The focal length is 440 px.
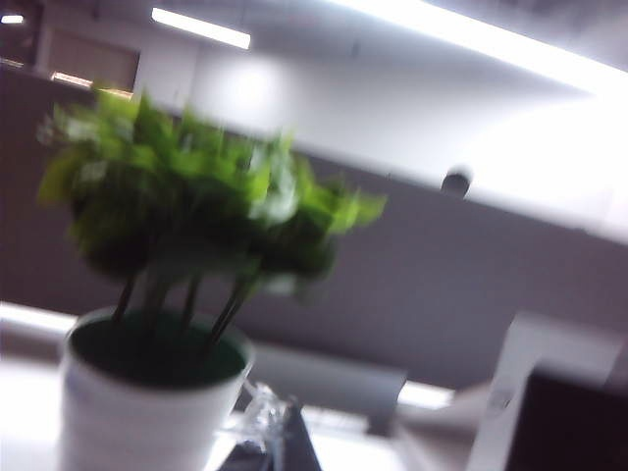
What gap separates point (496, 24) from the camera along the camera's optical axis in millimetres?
2952

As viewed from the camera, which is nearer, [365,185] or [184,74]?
[365,185]

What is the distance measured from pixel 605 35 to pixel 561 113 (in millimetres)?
821

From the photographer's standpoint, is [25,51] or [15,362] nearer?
[15,362]

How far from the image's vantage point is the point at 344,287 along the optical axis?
69.8 cm

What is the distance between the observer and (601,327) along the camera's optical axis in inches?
29.79

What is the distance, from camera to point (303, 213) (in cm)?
34.1

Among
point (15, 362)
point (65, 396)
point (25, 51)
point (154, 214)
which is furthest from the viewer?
point (25, 51)

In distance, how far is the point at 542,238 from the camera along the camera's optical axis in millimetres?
715

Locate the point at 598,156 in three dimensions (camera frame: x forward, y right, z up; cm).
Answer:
(364.1, 224.2, 65.2)

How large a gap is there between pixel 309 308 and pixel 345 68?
3157 millimetres

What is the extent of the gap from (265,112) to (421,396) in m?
3.169

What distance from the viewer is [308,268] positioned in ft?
1.146

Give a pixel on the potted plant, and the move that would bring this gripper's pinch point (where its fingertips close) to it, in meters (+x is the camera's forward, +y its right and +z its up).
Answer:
(158, 325), offset (0.335, -0.148, -0.047)

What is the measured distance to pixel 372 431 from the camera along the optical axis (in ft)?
2.032

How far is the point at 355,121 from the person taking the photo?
11.747ft

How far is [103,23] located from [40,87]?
4.166 m

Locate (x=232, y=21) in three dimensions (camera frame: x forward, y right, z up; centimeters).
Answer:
(361.9, -72.9, 174.3)
